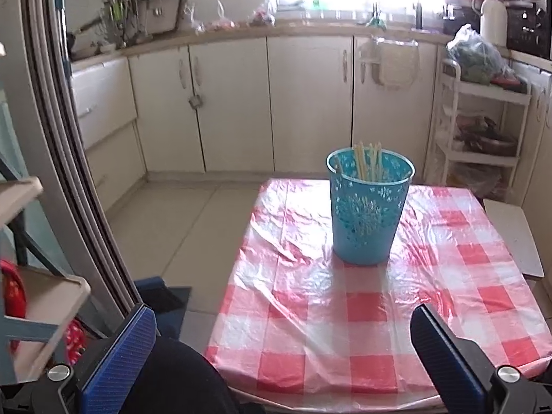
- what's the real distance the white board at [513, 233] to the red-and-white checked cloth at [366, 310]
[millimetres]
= 702
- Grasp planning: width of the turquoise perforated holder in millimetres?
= 117
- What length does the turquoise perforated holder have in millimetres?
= 202
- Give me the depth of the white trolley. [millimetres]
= 1123
